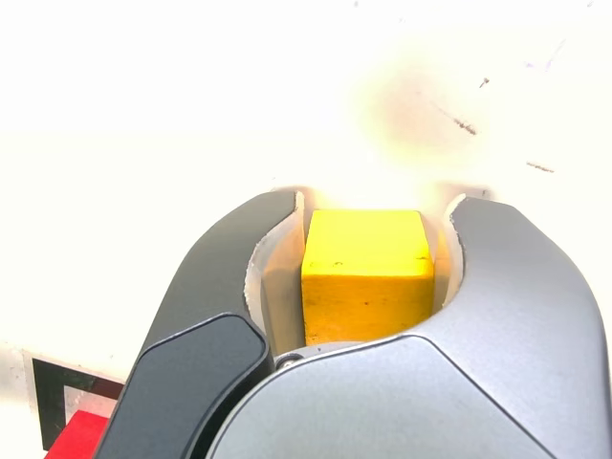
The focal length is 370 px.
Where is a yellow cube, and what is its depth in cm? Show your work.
Pixel: (366, 267)
Opposite edges: (301, 278), (432, 273)
Apparent span = sqrt((432 - 301)^2 + (278 - 273)^2) = 131 px
Real span: about 3.8 cm
Distance = focal length * real span / apparent span = 370 * 3.8 / 131 = 10.7 cm
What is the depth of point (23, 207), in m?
0.165
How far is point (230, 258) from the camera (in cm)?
9.0
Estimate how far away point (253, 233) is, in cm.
9.7
